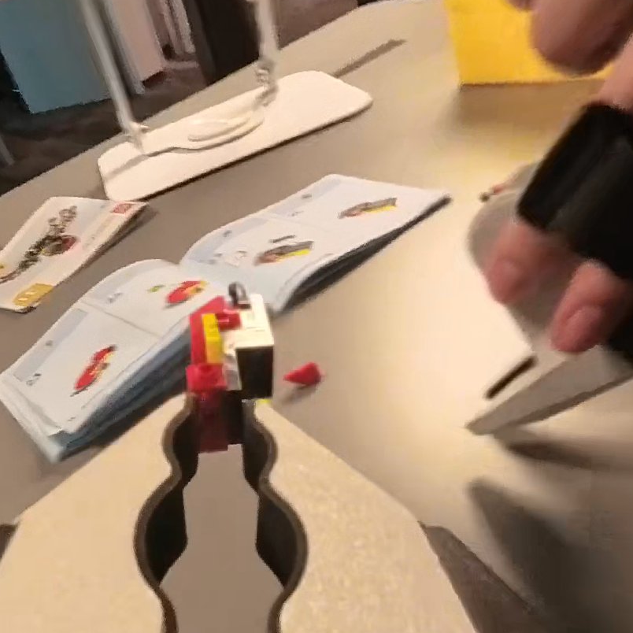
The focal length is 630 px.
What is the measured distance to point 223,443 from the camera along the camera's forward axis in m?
0.14

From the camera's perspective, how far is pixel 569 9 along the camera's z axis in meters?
0.17

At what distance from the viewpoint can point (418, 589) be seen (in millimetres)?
81

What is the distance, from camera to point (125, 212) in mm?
486

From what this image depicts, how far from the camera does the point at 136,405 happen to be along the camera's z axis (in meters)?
0.29

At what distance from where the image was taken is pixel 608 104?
16.5 cm
